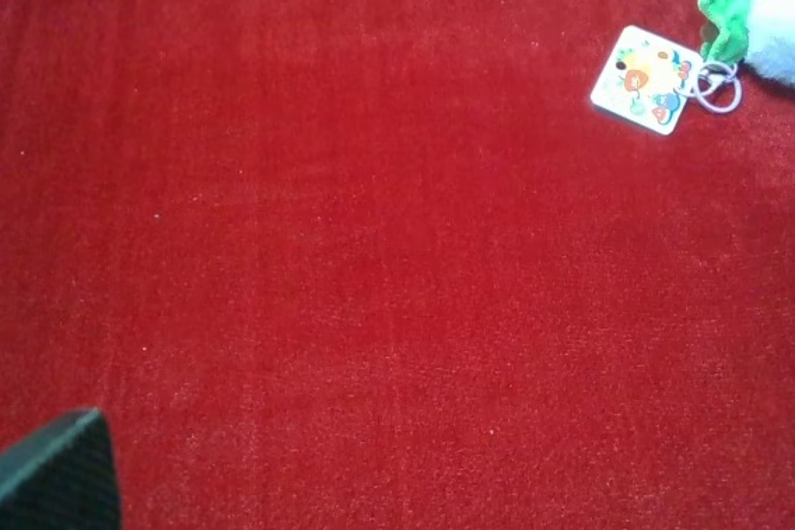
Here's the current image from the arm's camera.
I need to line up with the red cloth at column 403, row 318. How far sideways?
Left: 2.0 cm

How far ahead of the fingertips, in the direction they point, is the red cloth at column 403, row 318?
25.9 cm

